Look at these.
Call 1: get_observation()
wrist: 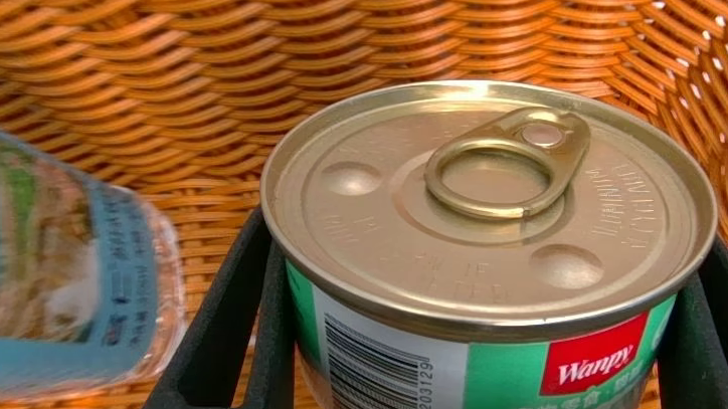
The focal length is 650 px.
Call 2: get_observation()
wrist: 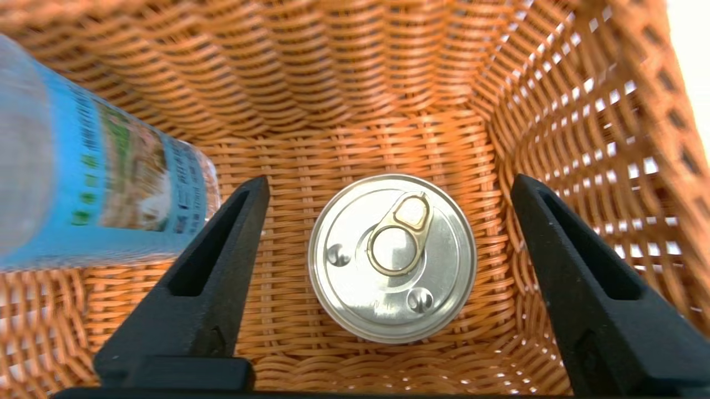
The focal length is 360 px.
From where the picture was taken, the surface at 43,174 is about 0.092 m away.
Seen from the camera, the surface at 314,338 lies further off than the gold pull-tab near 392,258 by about 0.038 m.
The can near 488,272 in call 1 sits 0.088 m from the camera.
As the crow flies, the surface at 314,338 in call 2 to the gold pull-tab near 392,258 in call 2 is 0.070 m.
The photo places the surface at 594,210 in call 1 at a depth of 0.099 m.
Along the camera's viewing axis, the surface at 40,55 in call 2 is 0.144 m out.
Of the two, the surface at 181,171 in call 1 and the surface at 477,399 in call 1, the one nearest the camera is the surface at 477,399 in call 1.
